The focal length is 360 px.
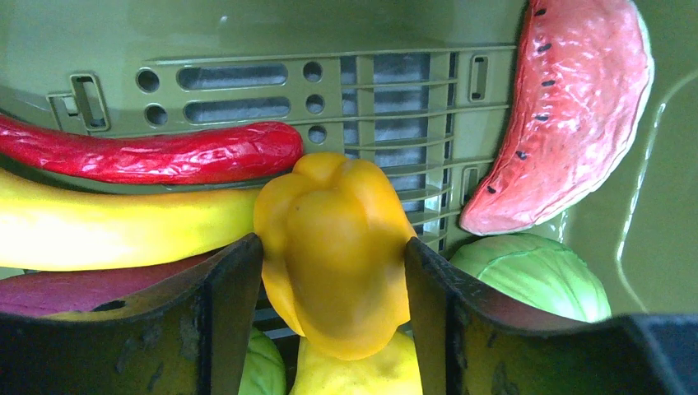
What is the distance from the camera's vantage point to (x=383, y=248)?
0.137 metres

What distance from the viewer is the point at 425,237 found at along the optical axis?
22.7 cm

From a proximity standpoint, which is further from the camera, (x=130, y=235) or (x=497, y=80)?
(x=497, y=80)

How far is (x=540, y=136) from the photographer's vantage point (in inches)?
7.61

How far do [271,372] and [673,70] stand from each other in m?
0.249

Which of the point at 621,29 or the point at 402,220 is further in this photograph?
the point at 621,29

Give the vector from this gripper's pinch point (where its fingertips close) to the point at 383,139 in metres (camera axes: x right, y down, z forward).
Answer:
(0.026, -0.052, 0.052)

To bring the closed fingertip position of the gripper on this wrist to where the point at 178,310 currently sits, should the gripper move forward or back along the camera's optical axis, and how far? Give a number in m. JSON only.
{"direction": "back", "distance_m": 0.075}

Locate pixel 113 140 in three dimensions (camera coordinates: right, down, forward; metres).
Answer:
(-0.101, -0.025, 0.151)

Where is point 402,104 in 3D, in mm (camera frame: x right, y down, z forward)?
(30, -52, 196)

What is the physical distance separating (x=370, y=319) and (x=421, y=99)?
0.123 meters

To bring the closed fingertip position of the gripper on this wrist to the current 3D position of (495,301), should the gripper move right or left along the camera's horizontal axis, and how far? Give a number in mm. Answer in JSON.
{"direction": "right", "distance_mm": 40}

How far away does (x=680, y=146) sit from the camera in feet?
0.582

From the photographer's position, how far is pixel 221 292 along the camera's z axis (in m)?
0.098

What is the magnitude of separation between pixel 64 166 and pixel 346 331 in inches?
5.18

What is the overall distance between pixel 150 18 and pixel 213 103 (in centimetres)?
4.3

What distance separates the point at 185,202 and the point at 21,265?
6.3 cm

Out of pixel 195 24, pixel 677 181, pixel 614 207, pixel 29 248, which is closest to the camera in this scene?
pixel 29 248

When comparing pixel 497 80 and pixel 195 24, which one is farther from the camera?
pixel 497 80

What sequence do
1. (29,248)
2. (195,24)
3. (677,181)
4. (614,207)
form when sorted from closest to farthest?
1. (29,248)
2. (195,24)
3. (677,181)
4. (614,207)

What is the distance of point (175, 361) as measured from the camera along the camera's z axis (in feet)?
0.240

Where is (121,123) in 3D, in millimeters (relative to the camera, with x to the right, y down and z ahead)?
(-108, -36, 168)

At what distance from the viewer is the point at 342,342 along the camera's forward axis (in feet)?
0.448

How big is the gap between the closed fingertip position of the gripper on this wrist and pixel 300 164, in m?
0.035

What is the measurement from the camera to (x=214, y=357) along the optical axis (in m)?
0.094

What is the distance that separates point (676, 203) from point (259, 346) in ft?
0.751

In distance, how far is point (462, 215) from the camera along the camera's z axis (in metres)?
0.219
